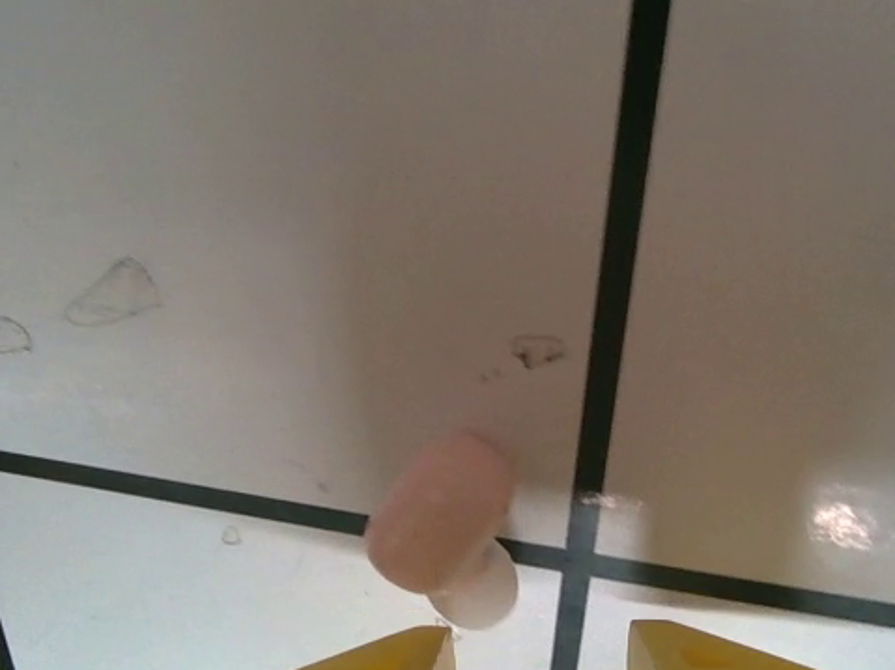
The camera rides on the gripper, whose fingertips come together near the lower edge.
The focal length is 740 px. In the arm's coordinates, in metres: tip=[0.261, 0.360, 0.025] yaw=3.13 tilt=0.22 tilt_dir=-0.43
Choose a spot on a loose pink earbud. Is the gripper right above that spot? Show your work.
Loose pink earbud: at (440, 516)
Where the gripper would land: (556, 601)
Gap right in the picture ≈ -0.014 m
Gap up in the picture ≈ 0.016 m
Picture right, in the arm's axes = (cos(yaw), sin(yaw)) = (cos(3.13), sin(3.13)) = (-1.000, 0.012)
Picture up, in the arm's axes = (-sin(yaw), cos(yaw)) = (-0.012, -1.000)
Move = gap right × picture right + gap up × picture up = -0.014 × (-1.000, 0.012) + 0.016 × (-0.012, -1.000) = (0.014, -0.016) m
Goal = tip + move = (0.261, 0.360) + (0.014, -0.016) = (0.275, 0.344) m
Length of the move = √(0.014² + (-0.016)²) = 0.021 m
Lined up (within 0.02 m)? 0.021 ≥ 0.02, so no
